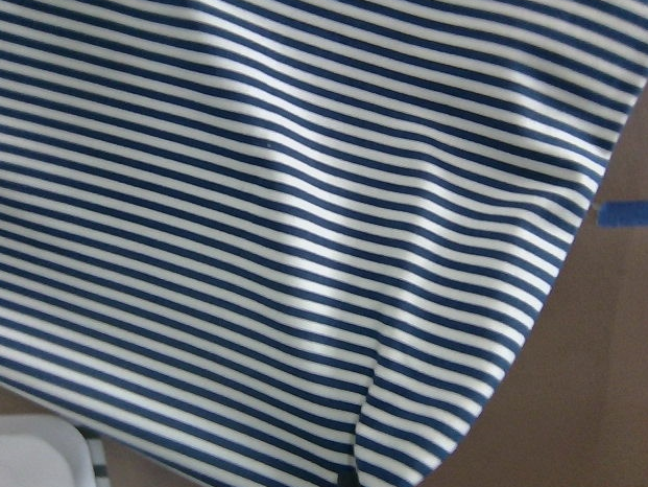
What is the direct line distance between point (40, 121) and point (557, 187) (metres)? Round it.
Close to 0.20m.
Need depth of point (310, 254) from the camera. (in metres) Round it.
Around 0.18m.
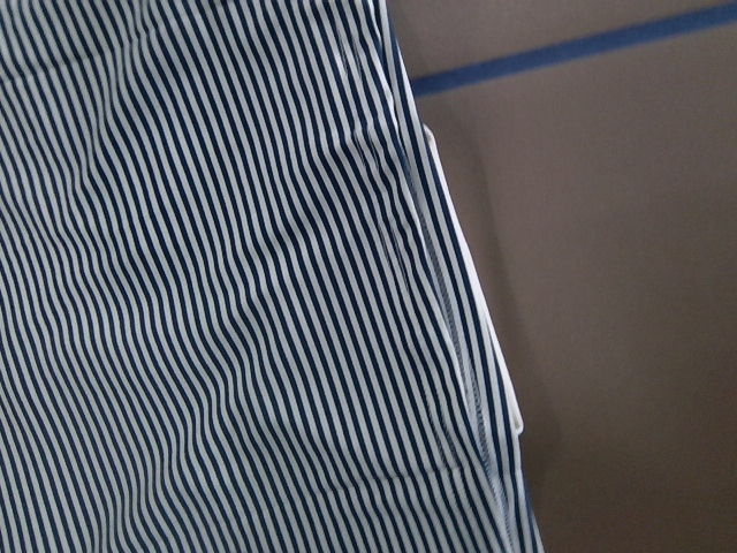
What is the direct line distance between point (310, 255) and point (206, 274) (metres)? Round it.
Close to 0.06m.
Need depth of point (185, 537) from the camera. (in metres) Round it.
Around 0.29m.
